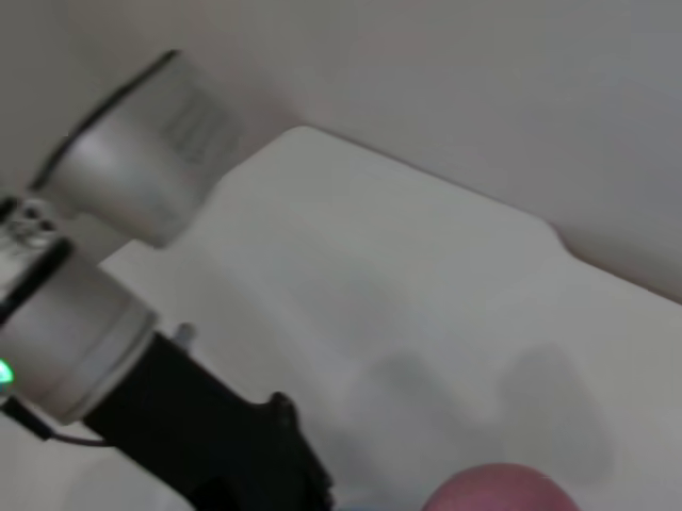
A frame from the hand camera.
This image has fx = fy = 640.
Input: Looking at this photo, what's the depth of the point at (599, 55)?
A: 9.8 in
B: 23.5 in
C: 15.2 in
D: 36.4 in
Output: C
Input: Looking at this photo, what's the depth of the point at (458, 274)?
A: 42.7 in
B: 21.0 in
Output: B
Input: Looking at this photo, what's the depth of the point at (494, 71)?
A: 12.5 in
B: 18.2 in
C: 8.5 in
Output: B
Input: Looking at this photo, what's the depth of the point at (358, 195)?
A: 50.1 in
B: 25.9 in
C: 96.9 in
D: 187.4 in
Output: B
